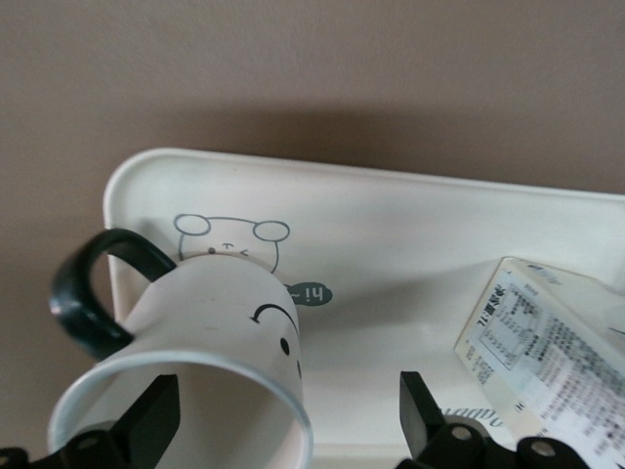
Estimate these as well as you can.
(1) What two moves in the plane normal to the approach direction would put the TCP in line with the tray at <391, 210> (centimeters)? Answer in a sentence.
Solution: Lining the jaws up with the tray at <391, 210> requires a translation of 5.1 centimeters right and 7.4 centimeters up.
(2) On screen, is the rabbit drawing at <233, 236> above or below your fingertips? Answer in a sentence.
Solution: The rabbit drawing at <233, 236> appears above the fingertips in the picture.
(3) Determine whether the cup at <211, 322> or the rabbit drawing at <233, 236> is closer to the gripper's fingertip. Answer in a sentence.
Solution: Of the cup at <211, 322> and the rabbit drawing at <233, 236>, the one closer to the gripper's fingertips is the cup.
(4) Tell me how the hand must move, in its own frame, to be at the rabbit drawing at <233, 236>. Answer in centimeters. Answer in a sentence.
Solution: In the end effector's frame, the offset from the fingertips to the rabbit drawing at <233, 236> is 3.4 centimeters left, 5.9 centimeters up and 4.5 centimeters forward.
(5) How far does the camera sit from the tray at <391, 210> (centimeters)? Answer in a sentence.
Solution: In camera coordinates, the tray at <391, 210> has a depth of 20.5 centimeters.
